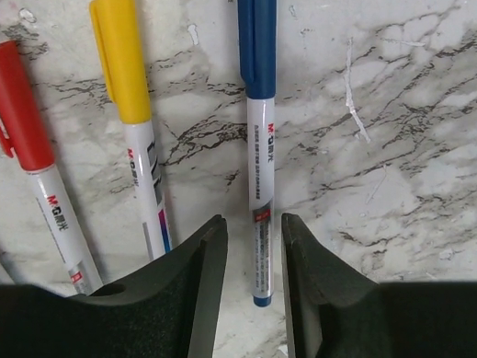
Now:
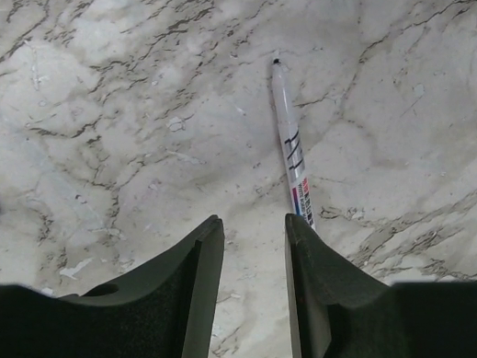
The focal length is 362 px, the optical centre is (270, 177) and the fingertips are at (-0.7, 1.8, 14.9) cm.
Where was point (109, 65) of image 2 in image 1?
[431, 199]
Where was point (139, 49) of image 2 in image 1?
[460, 192]
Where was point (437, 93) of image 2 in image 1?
out of view
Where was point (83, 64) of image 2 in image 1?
[412, 193]
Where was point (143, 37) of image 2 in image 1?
[469, 184]
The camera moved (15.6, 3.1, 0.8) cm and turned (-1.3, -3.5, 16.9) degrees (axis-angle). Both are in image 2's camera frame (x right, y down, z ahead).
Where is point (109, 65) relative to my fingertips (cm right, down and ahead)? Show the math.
In image 1: (431, 199)
Lens distortion: small
With the camera's turn undone = (431, 199) rotated by (1.3, 3.5, -16.9) degrees = (456, 139)
Shift in x = 456 - 109 = 347 px
Pixels from centre = 456 - 270 = 186 px
Depth = (focal length * move right - pixels from centre * move ahead) / shift = (362 * 15.6 - 186 * 0.8) / 347 = (5647.2 - 148.8) / 347 = 5498.4 / 347 = 15.8 cm
Right of the camera = (x - centre x) * depth / focal length = (109 - 270) * 15.8 / 362 = -7.0 cm
Down from the camera = (y - centre y) * depth / focal length = (65 - 177) * 15.8 / 362 = -4.9 cm
From the fingertips = (right, down, depth) - fingertips = (-7.0, -4.9, 15.8) - (-0.7, 1.8, 14.9) = (-6.3, -6.7, 0.9) cm
Would the fingertips close on that exact spot? no
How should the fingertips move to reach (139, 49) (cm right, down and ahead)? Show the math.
In image 1: (460, 192)
Lens distortion: small
With the camera's turn undone = (460, 192) rotated by (1.3, 3.5, -16.9) degrees = (484, 123)
Shift in x = 484 - 139 = 345 px
Pixels from centre = 484 - 270 = 214 px
Depth = (focal length * move right - pixels from centre * move ahead) / shift = (362 * 15.6 - 214 * 0.8) / 345 = (5647.2 - 171.2) / 345 = 5476 / 345 = 15.9 cm
Right of the camera = (x - centre x) * depth / focal length = (139 - 270) * 15.9 / 362 = -5.8 cm
Down from the camera = (y - centre y) * depth / focal length = (49 - 177) * 15.9 / 362 = -5.6 cm
From the fingertips = (right, down, depth) - fingertips = (-5.8, -5.6, 15.9) - (-0.7, 1.8, 14.9) = (-5.1, -7.4, 1.0) cm
Would the fingertips close on that exact spot? no
